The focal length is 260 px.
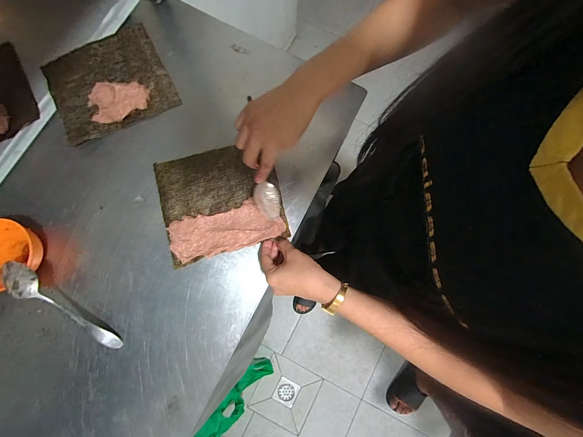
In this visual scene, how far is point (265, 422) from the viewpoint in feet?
3.65

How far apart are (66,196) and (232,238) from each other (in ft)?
0.96

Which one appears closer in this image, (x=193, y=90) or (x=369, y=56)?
(x=369, y=56)

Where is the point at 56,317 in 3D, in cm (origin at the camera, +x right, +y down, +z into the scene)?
(-37.0, 15.6, 41.4)

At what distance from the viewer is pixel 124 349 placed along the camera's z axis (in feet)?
1.33

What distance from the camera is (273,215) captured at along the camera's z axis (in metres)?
0.41

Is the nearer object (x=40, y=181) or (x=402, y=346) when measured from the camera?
(x=402, y=346)

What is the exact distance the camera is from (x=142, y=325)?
41.0 centimetres

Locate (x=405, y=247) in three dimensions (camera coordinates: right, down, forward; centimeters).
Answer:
(29.7, 7.6, 68.4)

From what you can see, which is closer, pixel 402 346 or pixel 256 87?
pixel 402 346

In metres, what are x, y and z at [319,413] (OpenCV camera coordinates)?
(0.121, 0.834, 1.119)

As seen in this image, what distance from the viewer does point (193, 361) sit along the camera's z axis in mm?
405

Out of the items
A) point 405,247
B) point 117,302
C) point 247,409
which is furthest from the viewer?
point 247,409

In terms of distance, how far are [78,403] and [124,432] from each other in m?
0.08

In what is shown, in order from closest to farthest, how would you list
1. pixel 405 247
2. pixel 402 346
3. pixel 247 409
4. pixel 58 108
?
pixel 402 346, pixel 58 108, pixel 405 247, pixel 247 409

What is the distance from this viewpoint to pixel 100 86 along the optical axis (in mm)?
436

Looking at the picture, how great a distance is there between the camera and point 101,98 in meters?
0.44

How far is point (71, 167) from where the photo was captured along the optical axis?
1.482ft

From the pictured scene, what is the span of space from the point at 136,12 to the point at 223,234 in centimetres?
47.0

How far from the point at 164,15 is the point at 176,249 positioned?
0.45 meters

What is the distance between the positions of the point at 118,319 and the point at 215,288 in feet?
0.51

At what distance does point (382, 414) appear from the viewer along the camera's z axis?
1.12m

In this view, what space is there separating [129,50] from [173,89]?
0.373 ft
